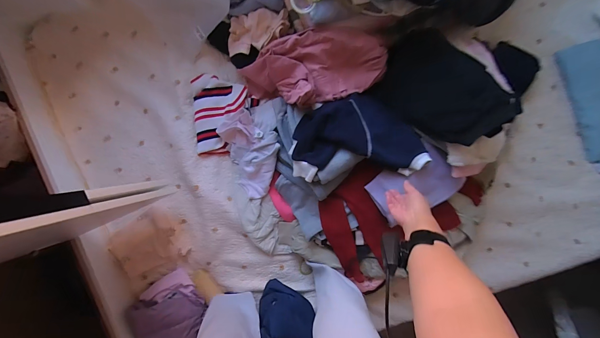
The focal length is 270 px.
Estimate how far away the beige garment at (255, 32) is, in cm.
84.8
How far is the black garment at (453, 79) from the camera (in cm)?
70.7
